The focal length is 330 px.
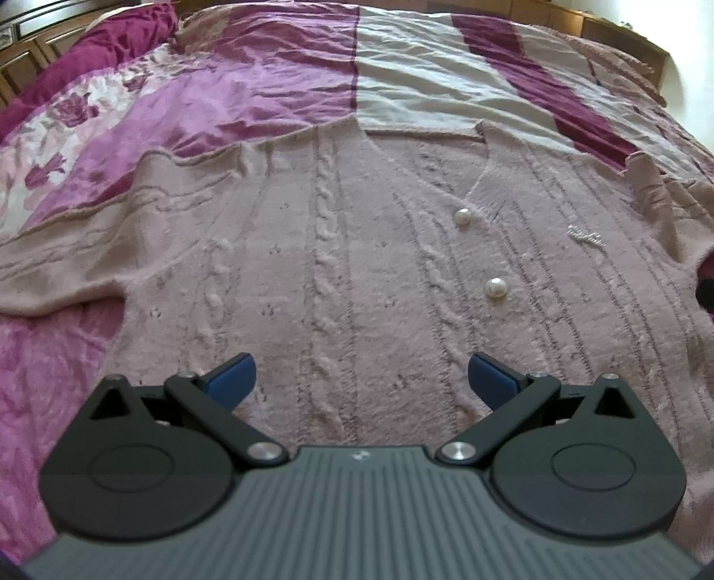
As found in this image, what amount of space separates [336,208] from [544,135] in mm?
314

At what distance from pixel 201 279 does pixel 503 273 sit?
19.9 cm

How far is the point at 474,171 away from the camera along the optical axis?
0.959ft

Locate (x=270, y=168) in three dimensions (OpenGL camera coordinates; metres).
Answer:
(-0.086, 0.100, -0.293)

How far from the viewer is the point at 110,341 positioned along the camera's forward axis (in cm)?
16.0

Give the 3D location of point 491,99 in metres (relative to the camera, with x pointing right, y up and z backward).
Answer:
(0.190, 0.257, -0.412)

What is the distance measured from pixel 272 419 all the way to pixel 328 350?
46mm

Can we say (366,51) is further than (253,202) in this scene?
Yes

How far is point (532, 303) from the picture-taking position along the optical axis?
0.189 m

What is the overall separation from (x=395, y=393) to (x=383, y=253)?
3.81 inches

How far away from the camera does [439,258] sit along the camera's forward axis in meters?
0.216

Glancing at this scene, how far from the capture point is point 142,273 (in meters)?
0.186

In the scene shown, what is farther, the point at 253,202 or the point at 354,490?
the point at 253,202

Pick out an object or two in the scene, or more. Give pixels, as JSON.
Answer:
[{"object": "dusty pink cable-knit cardigan", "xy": [338, 267]}]

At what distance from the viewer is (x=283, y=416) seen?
0.144 m

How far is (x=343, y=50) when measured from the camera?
1.938ft

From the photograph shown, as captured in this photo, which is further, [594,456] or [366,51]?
[366,51]

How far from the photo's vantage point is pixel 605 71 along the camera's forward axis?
2.125ft
